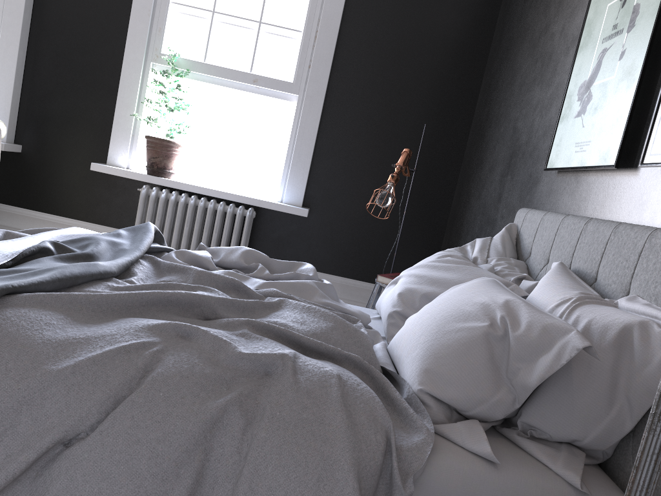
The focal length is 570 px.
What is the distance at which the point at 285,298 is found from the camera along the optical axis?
2248 mm

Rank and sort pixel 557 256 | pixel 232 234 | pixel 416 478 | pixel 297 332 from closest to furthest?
pixel 416 478, pixel 297 332, pixel 557 256, pixel 232 234

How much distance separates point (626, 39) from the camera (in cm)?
250

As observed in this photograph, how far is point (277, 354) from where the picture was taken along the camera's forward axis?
64.1 inches

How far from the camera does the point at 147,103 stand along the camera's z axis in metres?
5.08

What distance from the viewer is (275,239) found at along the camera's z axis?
18.1 feet

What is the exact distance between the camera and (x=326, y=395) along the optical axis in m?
1.55

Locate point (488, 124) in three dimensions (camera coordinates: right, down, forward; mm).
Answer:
(1311, -1122, 4755)

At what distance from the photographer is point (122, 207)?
5.47 metres

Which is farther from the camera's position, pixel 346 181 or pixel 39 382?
pixel 346 181

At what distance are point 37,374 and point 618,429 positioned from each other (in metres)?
1.56

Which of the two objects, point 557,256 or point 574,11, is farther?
point 574,11

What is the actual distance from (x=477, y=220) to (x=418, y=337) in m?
2.77

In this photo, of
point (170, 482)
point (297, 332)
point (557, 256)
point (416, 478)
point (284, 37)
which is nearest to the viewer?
point (170, 482)

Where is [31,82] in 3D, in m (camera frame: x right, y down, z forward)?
(-2.78, -1.64, 5.31)

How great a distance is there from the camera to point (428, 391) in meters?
1.68

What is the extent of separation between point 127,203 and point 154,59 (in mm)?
1357

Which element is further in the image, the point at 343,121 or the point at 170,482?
the point at 343,121

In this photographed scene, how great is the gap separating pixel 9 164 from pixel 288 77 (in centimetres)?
277

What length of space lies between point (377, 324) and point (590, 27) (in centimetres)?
186

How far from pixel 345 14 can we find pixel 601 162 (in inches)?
136

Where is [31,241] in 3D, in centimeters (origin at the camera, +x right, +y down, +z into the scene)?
(-127, -8, 244)

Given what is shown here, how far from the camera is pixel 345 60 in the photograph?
208 inches
